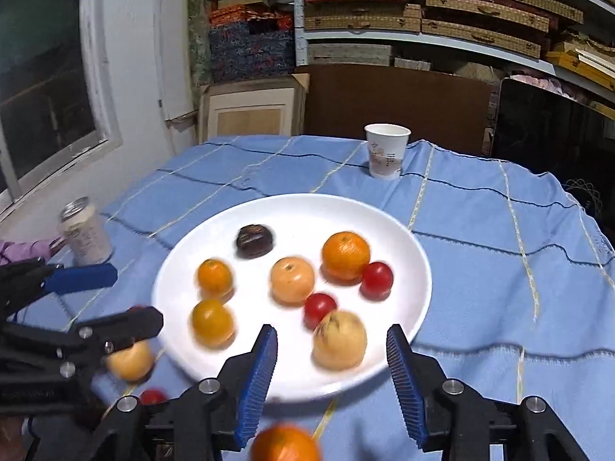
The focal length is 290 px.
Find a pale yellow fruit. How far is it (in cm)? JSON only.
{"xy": [340, 338], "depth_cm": 19.2}
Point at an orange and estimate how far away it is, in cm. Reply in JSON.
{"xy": [285, 457], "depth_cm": 13.4}
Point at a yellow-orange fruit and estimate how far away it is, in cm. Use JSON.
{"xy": [212, 321], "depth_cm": 20.7}
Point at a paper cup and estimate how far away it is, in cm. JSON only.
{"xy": [387, 150], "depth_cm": 43.0}
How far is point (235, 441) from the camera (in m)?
0.061
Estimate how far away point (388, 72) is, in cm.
105.3
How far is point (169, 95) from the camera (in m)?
1.180
